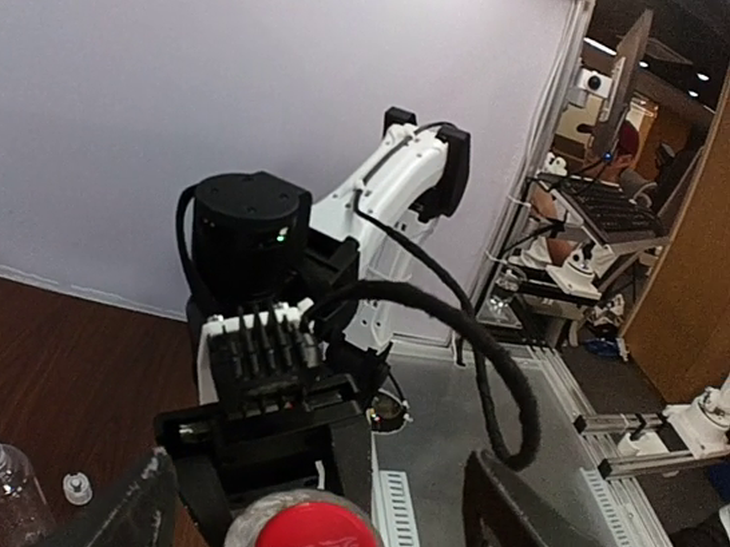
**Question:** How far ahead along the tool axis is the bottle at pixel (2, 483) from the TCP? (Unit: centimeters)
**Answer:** 10.4

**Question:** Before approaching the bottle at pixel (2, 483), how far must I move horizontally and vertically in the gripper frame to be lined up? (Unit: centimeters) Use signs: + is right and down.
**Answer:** (-26.4, 21.0)

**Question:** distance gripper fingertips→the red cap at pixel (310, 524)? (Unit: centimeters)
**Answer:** 1.4

